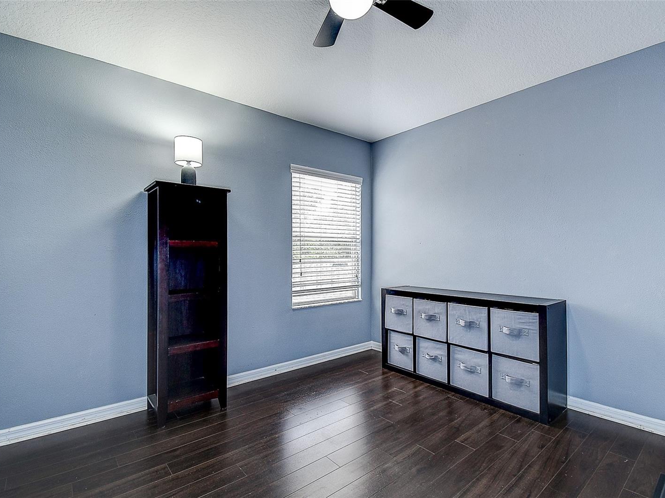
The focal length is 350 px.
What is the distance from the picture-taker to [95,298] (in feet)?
8.38

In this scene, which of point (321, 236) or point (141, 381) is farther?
point (321, 236)

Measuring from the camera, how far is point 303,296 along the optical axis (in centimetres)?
365

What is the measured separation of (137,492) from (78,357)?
45.7 inches

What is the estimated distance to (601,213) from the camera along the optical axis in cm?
246

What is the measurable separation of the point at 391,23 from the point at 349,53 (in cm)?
40

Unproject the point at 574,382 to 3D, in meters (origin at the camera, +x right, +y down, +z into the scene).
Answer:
(1.82, 1.01, 2.56)

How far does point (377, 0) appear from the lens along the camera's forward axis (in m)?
1.69

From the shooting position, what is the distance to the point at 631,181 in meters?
2.34

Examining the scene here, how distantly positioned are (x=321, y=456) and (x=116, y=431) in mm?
1403

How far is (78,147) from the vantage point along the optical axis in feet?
8.23

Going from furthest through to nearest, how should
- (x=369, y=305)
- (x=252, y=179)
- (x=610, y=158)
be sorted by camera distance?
(x=369, y=305), (x=252, y=179), (x=610, y=158)

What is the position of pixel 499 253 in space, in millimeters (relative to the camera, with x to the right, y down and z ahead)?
(1483, 41, 3049)

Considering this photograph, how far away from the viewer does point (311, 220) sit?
3.74 metres

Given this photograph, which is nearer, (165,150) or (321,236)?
(165,150)

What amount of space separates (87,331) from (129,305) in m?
0.30

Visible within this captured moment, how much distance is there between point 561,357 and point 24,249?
376 cm

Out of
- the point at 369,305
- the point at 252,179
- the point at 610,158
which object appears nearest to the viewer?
the point at 610,158

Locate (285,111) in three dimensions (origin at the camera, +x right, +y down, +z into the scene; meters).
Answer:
(-0.45, -1.32, 3.38)

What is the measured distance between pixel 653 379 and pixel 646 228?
100 centimetres

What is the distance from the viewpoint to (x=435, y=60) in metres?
2.47

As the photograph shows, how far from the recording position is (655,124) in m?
2.24
